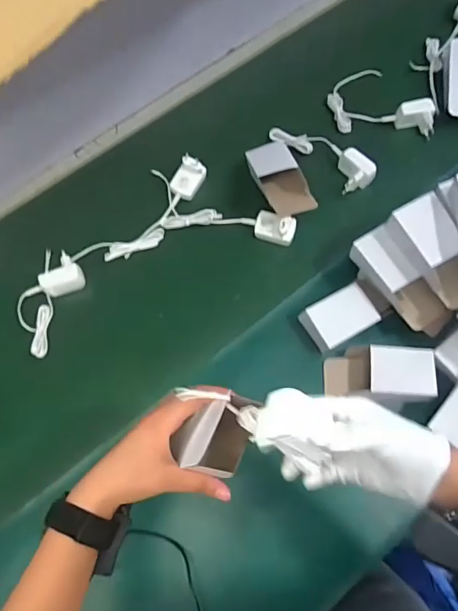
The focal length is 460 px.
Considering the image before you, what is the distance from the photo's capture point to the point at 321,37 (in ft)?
2.894

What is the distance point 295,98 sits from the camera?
32.57 inches

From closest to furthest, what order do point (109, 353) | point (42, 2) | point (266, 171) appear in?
1. point (42, 2)
2. point (266, 171)
3. point (109, 353)

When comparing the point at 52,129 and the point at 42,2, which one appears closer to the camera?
the point at 42,2

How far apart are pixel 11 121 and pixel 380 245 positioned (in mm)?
571

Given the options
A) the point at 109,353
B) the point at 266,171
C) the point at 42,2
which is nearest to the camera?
the point at 42,2

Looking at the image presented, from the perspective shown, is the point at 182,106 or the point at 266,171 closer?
the point at 266,171

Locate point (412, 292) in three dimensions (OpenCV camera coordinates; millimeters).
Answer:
(261, -18, 657)

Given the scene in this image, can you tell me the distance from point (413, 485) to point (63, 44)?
734 millimetres

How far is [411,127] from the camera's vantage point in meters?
0.806

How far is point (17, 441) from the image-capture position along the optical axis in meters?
0.717

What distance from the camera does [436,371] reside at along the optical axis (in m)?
0.620

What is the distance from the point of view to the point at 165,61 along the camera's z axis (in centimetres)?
80.8

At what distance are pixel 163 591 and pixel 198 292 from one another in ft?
1.539

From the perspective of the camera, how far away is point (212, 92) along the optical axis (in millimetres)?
826

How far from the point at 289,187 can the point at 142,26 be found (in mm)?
345

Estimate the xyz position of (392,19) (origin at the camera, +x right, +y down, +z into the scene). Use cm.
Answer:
(32.3, -56.4, 93.7)

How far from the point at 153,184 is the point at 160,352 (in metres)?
0.289

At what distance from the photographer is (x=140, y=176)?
2.630 feet

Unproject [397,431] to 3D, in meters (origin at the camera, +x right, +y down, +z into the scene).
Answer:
(0.132, 0.099, 0.357)

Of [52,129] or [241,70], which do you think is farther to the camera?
[241,70]

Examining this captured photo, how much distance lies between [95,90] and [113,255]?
27.6cm

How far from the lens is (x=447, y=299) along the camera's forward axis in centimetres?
60.4
